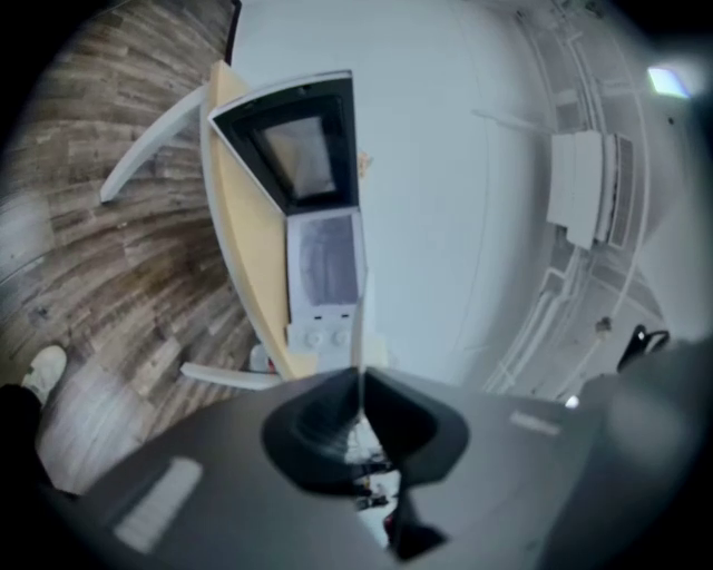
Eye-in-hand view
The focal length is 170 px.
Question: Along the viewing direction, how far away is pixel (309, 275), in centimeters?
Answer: about 49.0 cm

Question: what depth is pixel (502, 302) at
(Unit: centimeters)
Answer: about 161.2 cm

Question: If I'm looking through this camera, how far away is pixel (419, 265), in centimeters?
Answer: about 140.4 cm

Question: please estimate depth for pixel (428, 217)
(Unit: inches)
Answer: about 48.2 in

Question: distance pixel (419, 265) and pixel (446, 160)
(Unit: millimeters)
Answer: about 878 mm

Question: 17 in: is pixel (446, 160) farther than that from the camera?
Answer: yes

